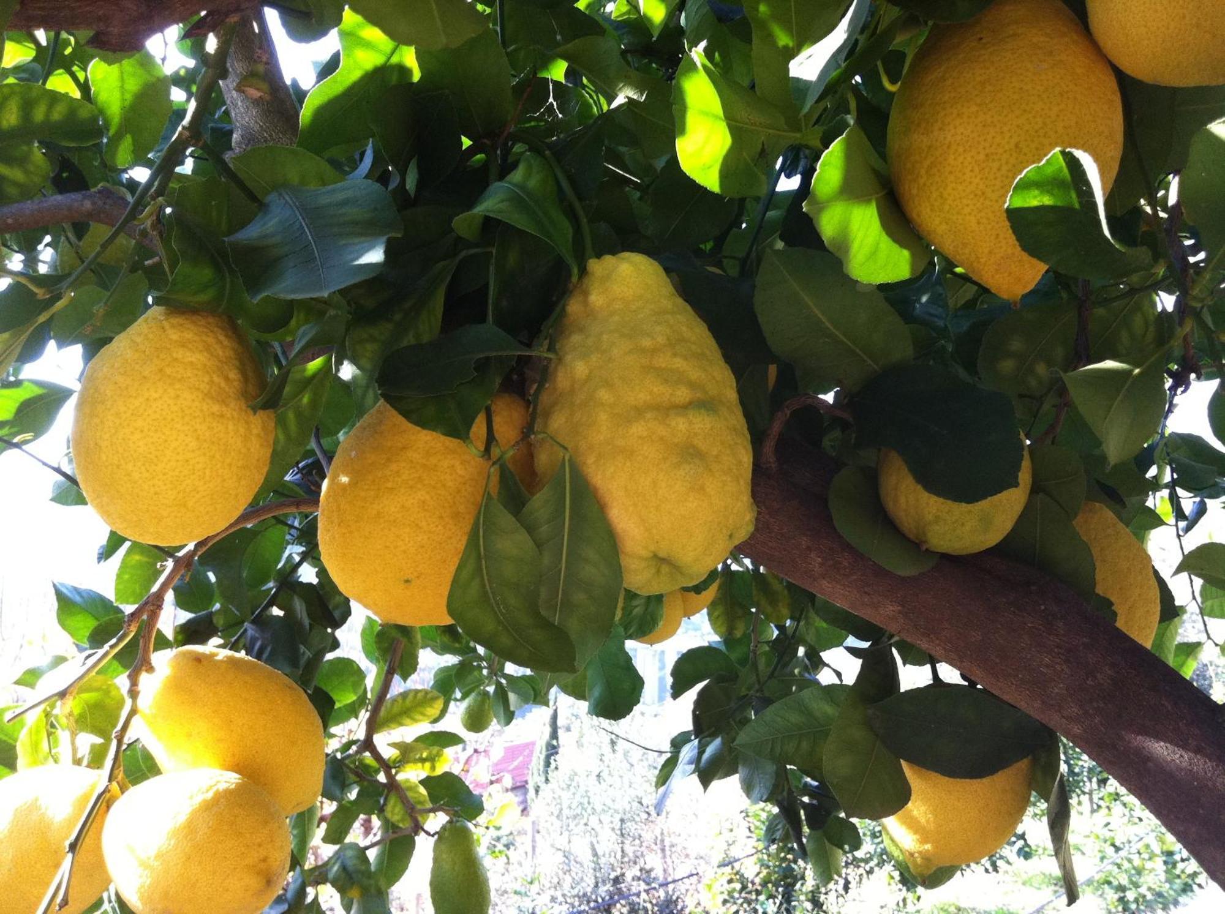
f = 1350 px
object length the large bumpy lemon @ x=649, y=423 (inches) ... 5.1
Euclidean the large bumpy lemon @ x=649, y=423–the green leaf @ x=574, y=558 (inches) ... 2.3
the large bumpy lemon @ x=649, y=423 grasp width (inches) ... 3.2
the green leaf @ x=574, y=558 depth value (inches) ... 20.4
